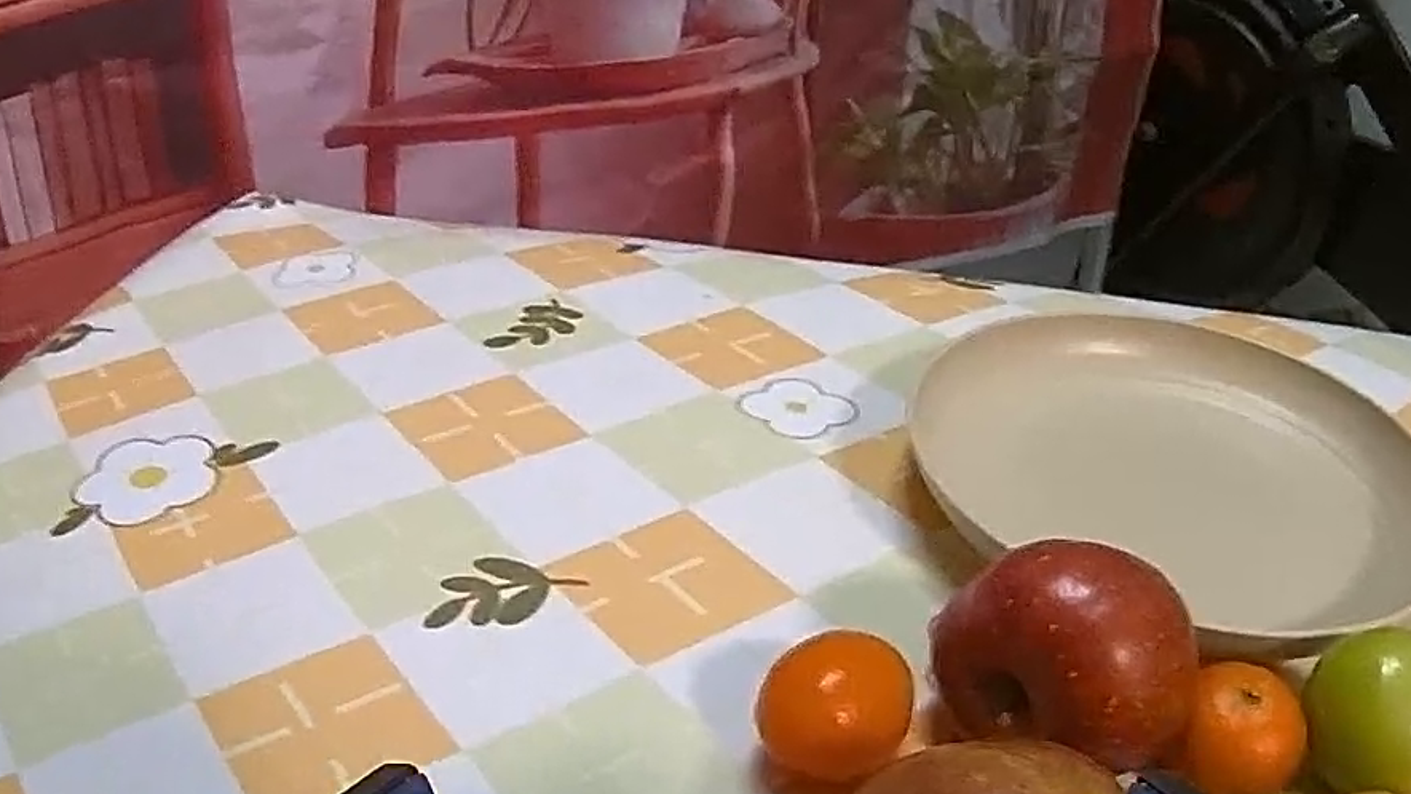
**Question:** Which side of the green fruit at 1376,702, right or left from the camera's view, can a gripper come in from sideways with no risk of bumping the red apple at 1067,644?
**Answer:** Right

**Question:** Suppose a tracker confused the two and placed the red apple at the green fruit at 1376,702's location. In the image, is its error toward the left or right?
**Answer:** Right

